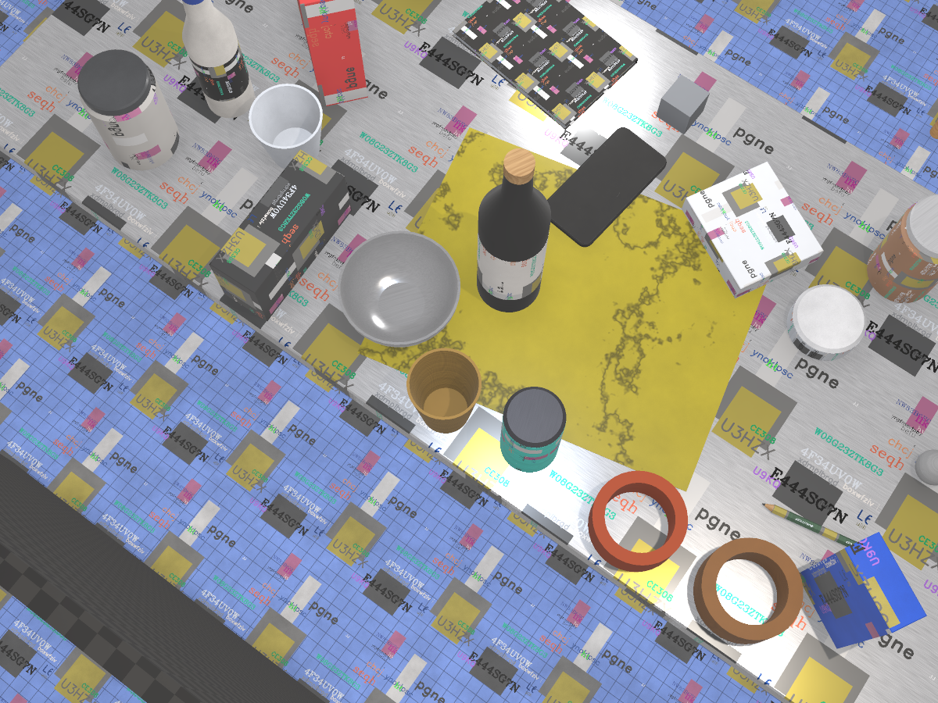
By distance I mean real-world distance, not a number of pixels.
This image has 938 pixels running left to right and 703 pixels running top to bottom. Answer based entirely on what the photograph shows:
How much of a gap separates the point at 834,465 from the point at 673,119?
0.46 metres

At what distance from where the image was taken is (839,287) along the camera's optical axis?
53.89 inches

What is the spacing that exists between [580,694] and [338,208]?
1.06 meters

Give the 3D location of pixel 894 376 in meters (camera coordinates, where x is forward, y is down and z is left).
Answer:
(1.367, 0.029, -0.493)

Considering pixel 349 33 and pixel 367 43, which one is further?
pixel 367 43

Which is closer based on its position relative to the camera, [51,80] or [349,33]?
[349,33]

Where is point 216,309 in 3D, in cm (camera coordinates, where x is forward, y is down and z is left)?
(226.8, -8.0, 48.5)

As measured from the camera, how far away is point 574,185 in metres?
1.44

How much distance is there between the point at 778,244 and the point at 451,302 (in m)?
0.39

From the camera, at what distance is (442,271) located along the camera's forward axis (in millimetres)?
1378

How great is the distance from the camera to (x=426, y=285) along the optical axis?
4.578ft

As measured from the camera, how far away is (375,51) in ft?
4.94

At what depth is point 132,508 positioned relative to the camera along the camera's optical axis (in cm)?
214.2

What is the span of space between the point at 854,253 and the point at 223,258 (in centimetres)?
74.4

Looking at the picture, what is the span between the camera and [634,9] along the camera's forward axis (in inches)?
98.03

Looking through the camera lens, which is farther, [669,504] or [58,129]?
[58,129]

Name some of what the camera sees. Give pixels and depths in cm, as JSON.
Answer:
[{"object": "pencil", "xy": [810, 525], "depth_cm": 130.1}, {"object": "box", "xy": [282, 235], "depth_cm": 132.3}]

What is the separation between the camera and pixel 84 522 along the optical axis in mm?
1954
